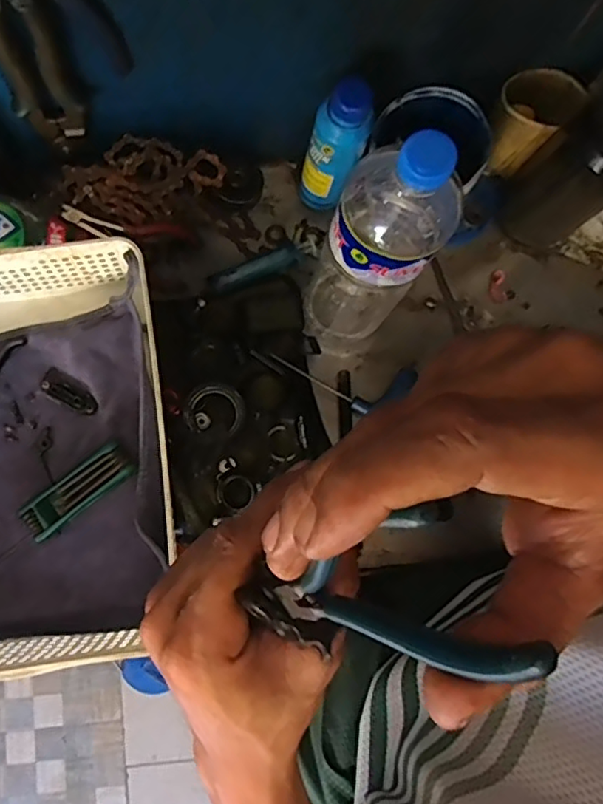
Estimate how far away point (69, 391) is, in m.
0.53
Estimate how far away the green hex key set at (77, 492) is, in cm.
50.8
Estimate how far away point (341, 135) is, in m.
0.51
